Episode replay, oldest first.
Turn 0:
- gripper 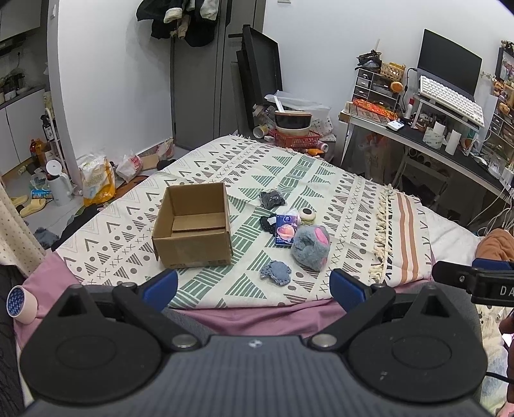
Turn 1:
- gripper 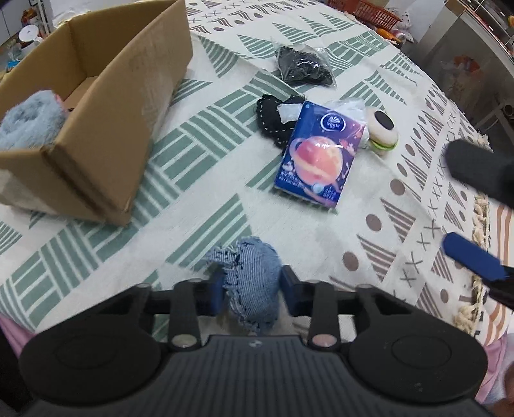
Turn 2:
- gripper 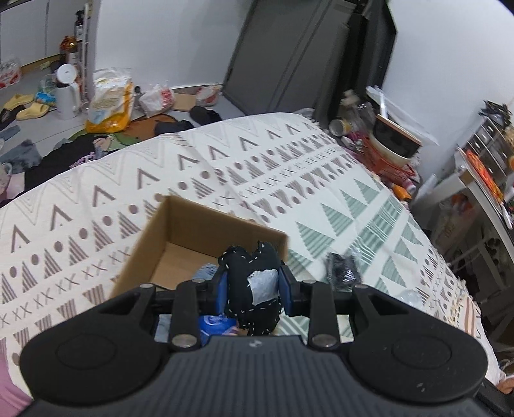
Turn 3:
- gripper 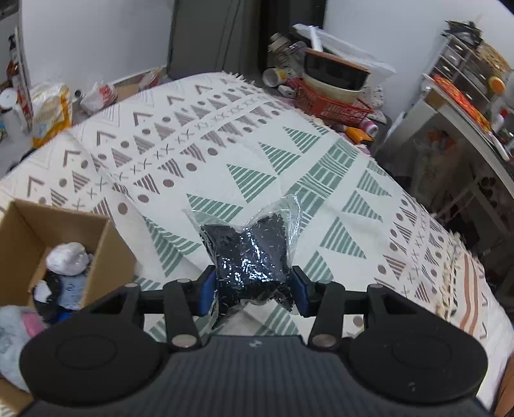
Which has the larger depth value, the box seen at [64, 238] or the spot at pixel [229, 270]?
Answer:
the box seen at [64, 238]
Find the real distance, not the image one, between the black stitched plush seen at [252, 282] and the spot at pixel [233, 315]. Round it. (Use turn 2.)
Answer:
2 cm
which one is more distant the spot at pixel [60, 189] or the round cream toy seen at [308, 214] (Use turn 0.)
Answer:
the spot at pixel [60, 189]
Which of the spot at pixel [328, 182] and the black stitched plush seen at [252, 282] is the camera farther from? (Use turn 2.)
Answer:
the spot at pixel [328, 182]
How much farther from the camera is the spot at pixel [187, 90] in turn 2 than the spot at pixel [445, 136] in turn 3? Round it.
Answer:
76 cm
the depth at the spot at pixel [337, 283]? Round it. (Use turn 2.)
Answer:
34 cm
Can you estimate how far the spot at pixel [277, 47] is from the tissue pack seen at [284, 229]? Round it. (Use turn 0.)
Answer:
115 cm
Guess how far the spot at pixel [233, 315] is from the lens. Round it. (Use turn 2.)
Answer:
13 cm
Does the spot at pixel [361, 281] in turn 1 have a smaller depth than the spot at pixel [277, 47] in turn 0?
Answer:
yes
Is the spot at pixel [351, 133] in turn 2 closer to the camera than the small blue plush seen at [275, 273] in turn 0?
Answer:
no
